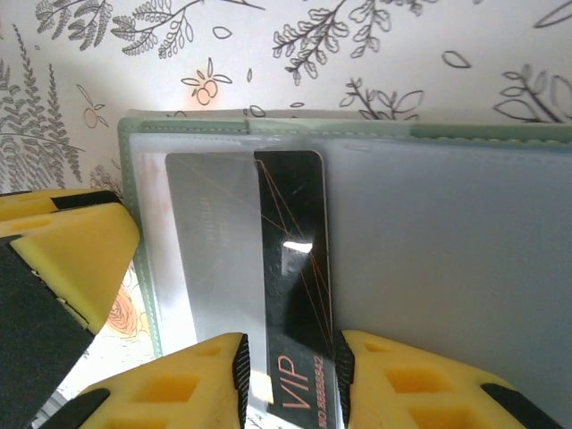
In the tool frame, what's the up/down move from the current aim to the card holder near (x=179, y=125)?
1. up 5.0 cm 2. down 5.0 cm
-> 1. up 5.0 cm
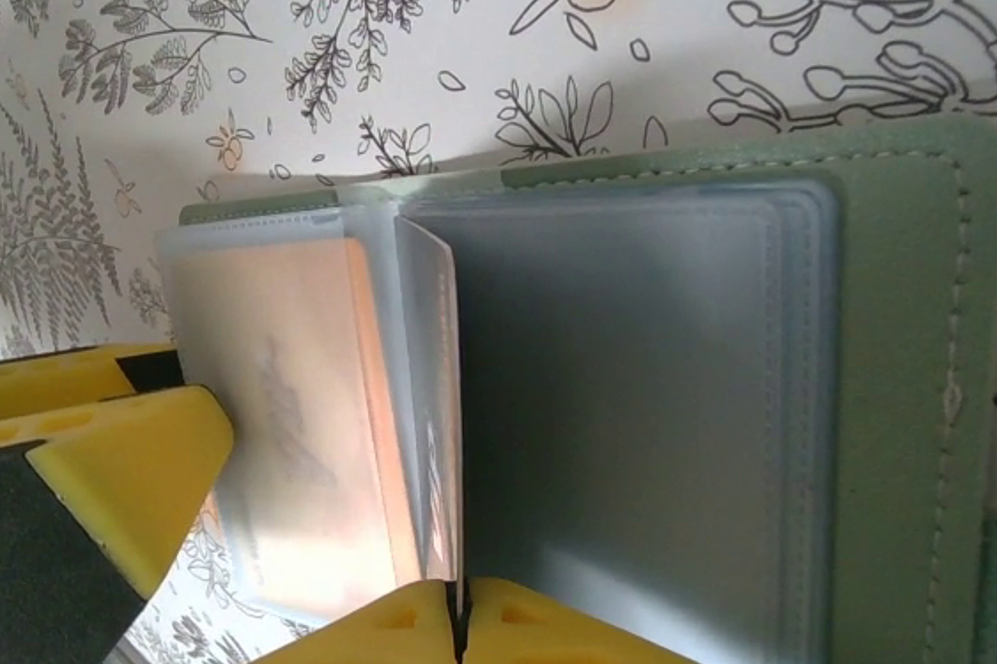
In the tool frame, what's the up/down move from the current aim to the card holder near (x=923, y=370)?
1. up 4.2 cm 2. down 4.2 cm
-> 1. up 4.2 cm
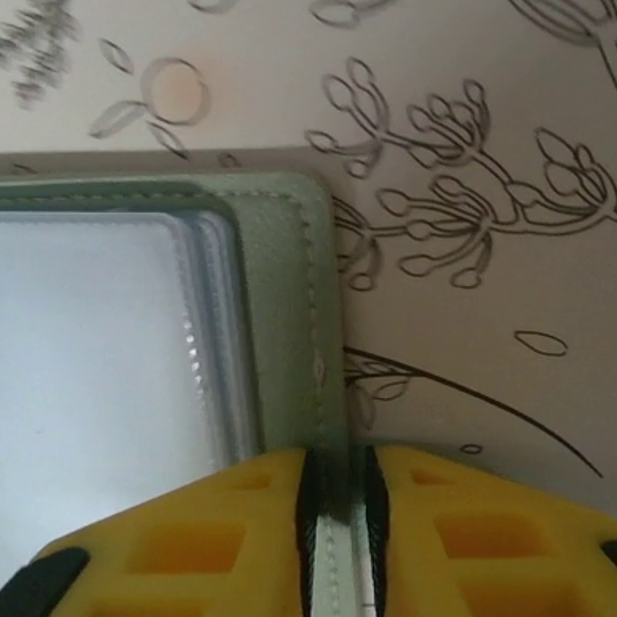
In the tool frame, what's the up/down move from the current aim to the card holder near (x=299, y=270)?
1. up 3.1 cm 2. down 3.1 cm
-> 1. up 3.1 cm
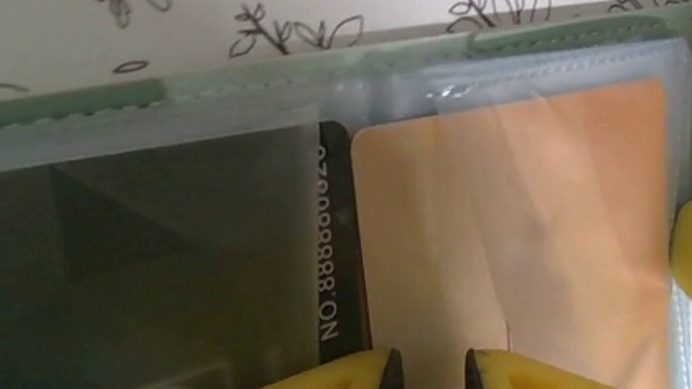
In the tool frame, what's the up/down move from the current aim to the dark card near (x=86, y=274)?
1. up 2.4 cm 2. down 2.4 cm
-> 1. up 2.4 cm
